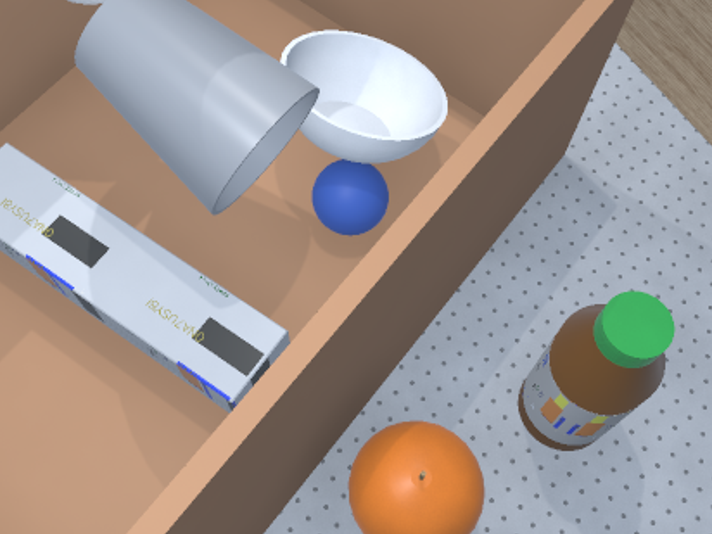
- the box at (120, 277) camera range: 0.44 meters
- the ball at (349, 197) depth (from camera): 0.46 meters
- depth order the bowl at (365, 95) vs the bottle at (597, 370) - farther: The bowl
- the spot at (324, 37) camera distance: 0.49 meters
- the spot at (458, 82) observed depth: 0.53 meters
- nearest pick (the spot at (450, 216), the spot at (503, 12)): The spot at (450, 216)
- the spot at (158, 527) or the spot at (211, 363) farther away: The spot at (211, 363)
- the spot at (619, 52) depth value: 0.56 meters
